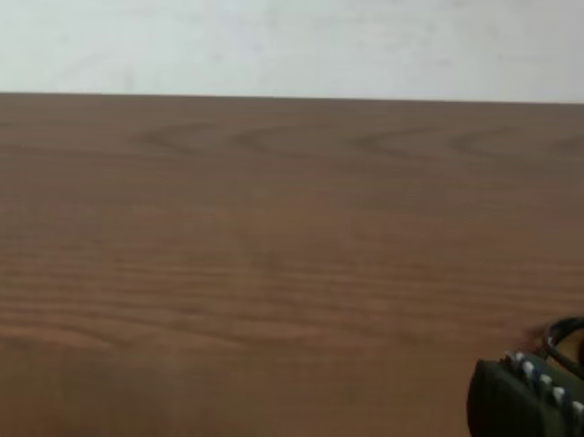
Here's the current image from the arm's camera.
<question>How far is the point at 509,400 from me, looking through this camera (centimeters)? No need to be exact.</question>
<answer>9 cm.</answer>
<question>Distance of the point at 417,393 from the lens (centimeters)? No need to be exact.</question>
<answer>31 cm.</answer>
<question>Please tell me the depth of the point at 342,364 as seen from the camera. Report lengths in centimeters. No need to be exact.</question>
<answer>32 cm.</answer>
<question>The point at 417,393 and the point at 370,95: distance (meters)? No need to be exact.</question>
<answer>0.38 m.</answer>
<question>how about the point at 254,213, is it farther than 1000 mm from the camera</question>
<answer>No.</answer>
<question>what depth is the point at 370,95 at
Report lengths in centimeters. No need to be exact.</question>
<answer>62 cm.</answer>
